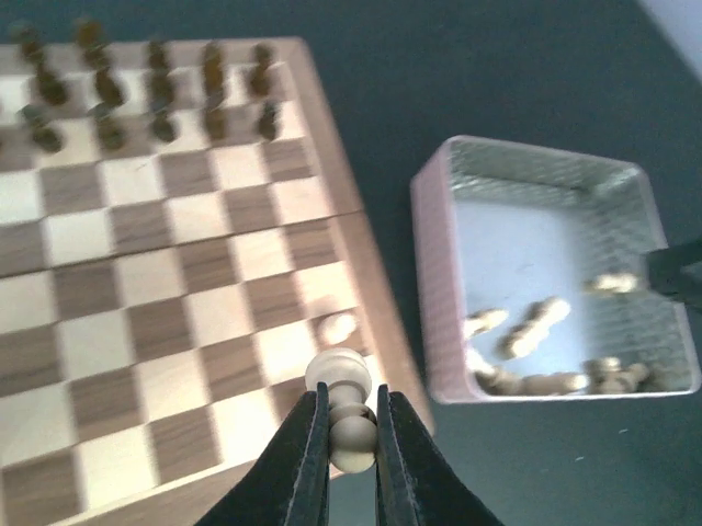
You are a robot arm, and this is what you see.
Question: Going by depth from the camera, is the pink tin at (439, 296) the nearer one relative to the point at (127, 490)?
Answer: no

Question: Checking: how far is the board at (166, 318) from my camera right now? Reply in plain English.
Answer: The board at (166, 318) appears at a camera distance of 22.6 centimetres.

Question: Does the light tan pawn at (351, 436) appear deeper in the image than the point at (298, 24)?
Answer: no

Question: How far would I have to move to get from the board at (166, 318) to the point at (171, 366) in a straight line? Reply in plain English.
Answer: distance from the board at (166, 318) to the point at (171, 366) is roughly 2.5 centimetres

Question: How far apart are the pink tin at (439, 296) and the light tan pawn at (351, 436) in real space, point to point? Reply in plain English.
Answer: Measured in 3D, the distance from the pink tin at (439, 296) to the light tan pawn at (351, 436) is 20.7 centimetres.

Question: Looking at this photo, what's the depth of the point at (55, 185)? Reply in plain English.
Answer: In camera coordinates, the point at (55, 185) has a depth of 23.2 centimetres.

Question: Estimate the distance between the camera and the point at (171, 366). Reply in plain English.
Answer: The camera is separated from the point at (171, 366) by 22.0 centimetres.

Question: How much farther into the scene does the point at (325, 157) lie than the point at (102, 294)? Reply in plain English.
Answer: Behind the point at (102, 294), at a greater camera distance, sits the point at (325, 157), by 6.2 centimetres.

